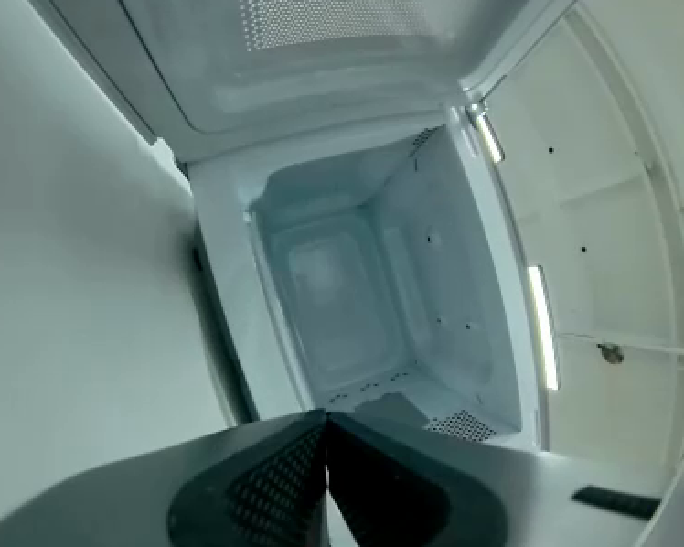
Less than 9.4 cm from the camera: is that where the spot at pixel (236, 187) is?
Nope

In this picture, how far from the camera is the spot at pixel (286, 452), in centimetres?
It's roughly 7.7 cm from the lens.

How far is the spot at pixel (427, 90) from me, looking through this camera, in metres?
I'd estimate 0.166 m.

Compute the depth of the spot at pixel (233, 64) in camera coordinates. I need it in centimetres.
About 9.8 cm from the camera.

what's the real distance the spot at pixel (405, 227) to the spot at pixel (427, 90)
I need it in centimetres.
~21.3 cm

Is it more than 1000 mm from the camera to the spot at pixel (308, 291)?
Nope

